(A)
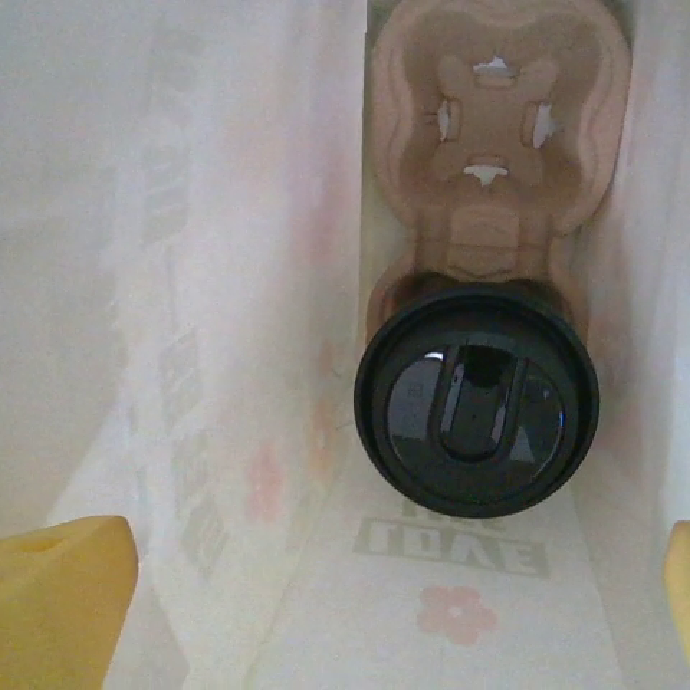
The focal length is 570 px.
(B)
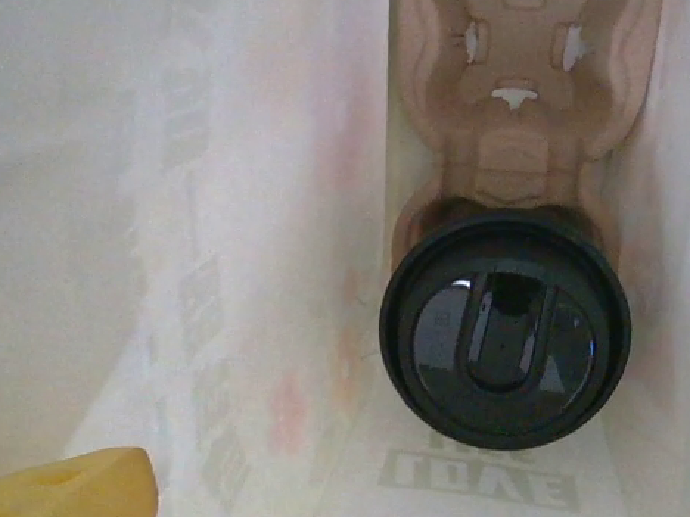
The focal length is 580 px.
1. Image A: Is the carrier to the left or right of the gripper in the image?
right
